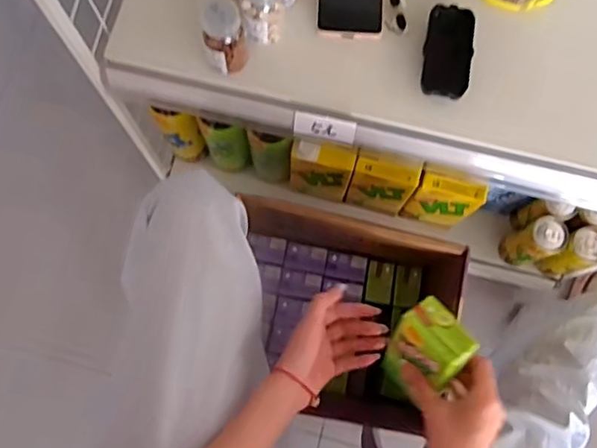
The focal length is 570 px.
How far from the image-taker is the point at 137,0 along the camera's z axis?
0.673m

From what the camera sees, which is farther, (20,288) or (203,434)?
(20,288)

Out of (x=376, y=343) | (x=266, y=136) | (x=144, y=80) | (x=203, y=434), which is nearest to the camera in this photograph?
(x=203, y=434)

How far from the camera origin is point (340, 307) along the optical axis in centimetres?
62.0

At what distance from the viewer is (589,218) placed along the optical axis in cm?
87.8

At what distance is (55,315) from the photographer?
121.9cm

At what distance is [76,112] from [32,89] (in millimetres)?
103

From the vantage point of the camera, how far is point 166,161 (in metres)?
0.998

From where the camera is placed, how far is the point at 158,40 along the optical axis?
0.679 meters

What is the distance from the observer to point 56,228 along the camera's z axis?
1200mm

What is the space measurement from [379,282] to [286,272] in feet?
0.476

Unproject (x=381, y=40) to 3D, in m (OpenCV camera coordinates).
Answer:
(0.094, -0.208, 0.643)

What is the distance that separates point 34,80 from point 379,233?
0.842 m

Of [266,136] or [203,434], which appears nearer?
[203,434]

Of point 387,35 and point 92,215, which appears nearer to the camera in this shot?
point 387,35

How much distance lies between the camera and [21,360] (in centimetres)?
119.2

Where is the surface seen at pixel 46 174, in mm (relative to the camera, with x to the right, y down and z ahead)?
(-513, -103, 1173)

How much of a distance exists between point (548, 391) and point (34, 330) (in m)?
0.984

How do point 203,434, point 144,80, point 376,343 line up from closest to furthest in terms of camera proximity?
point 203,434 < point 376,343 < point 144,80

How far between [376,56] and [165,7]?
0.262m

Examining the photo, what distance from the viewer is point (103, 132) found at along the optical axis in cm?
120.0

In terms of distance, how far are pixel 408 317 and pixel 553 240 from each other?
0.412 meters

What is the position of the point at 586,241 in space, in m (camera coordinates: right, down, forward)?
(0.431, 0.025, 0.852)
